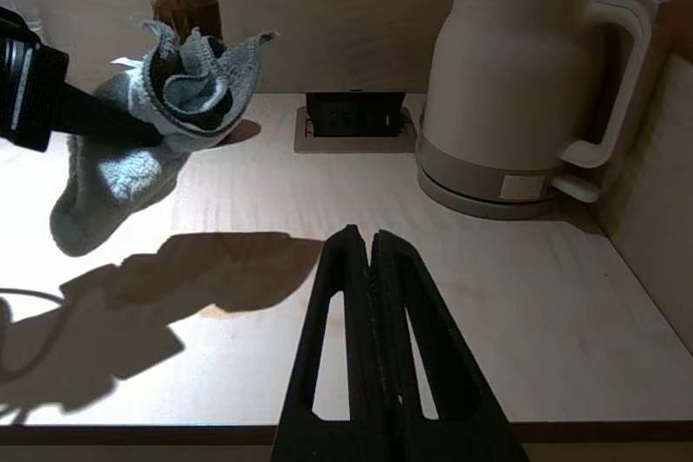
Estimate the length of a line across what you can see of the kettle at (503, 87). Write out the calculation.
Actual span ~ 16.9 cm
Edge pixels: (430, 74), (640, 113)
Span in the image = sqrt((640 - 430)**2 + (113 - 74)**2) = 214 px
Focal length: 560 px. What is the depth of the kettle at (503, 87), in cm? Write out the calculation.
Distance = focal length * actual span / span in the image = 560 * 16.9 / 214 = 44.2 cm
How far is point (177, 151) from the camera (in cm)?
35.6
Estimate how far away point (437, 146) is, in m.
0.50
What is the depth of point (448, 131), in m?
0.48
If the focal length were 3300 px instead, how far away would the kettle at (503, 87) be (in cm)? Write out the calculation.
Distance = focal length * actual span / span in the image = 3300 * 16.9 / 214 = 260.6 cm
